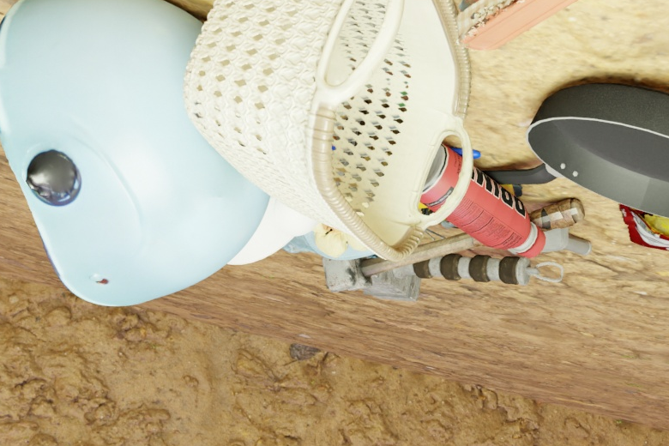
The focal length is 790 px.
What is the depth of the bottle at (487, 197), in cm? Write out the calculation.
Edges: (429, 171), (540, 252)
Physical span across the view: about 14.4 cm
Span in pixels = sqrt((540 - 429)^2 + (252 - 171)^2) = 137 px
Distance = focal length * physical span / span in pixels = 790 * 14.4 / 137 = 83.0 cm
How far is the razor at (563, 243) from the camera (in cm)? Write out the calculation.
Edges: (544, 243), (591, 246)
Physical span across the view: about 6.0 cm
Span in pixels = sqrt((591 - 544)^2 + (246 - 243)^2) = 47 px
Distance = focal length * physical span / span in pixels = 790 * 6.0 / 47 = 100.9 cm
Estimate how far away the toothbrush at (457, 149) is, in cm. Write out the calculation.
Edges: (332, 146), (481, 155)
Physical span across the view: about 15.8 cm
Span in pixels = sqrt((481 - 332)^2 + (155 - 146)^2) = 149 px
Distance = focal length * physical span / span in pixels = 790 * 15.8 / 149 = 83.8 cm
